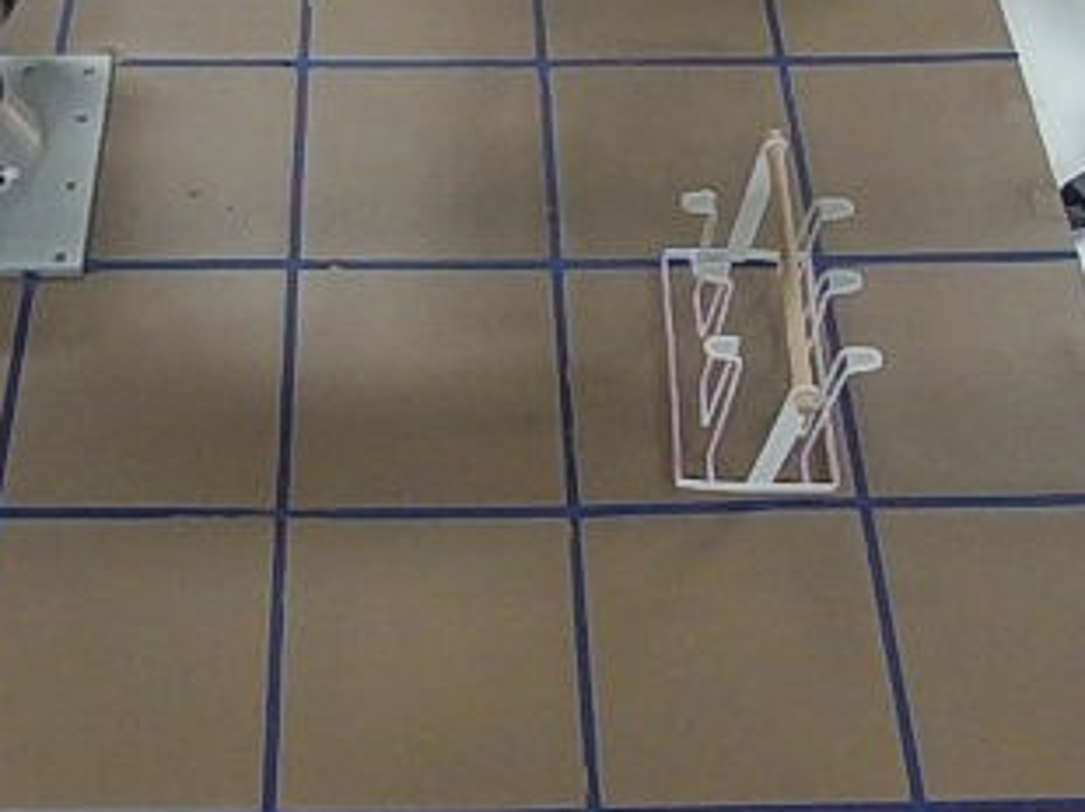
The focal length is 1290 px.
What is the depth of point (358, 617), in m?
1.02
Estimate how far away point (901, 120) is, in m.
1.26
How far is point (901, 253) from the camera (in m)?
1.18
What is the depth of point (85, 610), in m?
1.03
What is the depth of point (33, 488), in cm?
107.8
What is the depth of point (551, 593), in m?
1.03
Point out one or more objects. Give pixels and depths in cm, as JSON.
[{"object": "white wire cup rack", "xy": [754, 372], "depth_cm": 111.8}]
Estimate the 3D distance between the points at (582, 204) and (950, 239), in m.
0.34
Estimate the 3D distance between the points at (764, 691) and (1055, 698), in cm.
21.9
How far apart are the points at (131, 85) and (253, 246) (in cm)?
23.7
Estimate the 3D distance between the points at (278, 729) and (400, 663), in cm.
10.5
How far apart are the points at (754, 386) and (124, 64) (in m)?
0.69
